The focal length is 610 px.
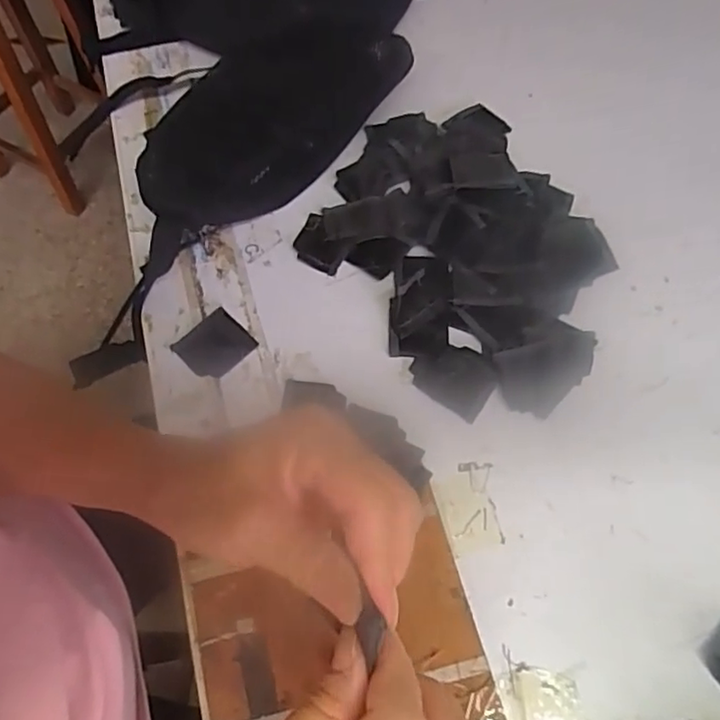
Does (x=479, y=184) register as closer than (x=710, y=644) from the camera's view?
No

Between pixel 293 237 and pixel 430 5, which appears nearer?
pixel 293 237

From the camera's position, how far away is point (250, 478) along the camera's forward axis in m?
0.217

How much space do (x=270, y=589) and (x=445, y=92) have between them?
0.502 meters

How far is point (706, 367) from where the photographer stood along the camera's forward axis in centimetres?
52.4

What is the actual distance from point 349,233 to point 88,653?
0.377 m

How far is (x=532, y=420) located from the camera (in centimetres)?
48.4

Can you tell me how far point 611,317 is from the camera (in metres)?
0.533

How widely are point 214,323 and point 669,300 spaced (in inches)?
15.47

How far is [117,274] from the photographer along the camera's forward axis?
1428 millimetres

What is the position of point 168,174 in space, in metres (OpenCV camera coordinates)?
(-0.172, -0.165, 0.530)

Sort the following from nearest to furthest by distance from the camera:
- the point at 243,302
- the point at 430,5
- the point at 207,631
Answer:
1. the point at 207,631
2. the point at 243,302
3. the point at 430,5

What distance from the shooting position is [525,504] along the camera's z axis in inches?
18.00

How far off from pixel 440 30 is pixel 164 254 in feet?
1.363

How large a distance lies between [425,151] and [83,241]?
1.176 metres

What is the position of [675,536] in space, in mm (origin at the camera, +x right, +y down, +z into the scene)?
(225, 126, 457)

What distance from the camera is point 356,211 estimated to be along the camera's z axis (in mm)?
558

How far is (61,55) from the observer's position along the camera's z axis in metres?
1.947

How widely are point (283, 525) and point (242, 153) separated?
0.439 metres

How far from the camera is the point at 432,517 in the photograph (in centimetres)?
43.8

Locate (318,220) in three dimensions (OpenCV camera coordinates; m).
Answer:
(-0.040, -0.130, 0.560)

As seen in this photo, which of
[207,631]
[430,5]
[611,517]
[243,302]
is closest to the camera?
[207,631]

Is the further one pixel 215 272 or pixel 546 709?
pixel 215 272
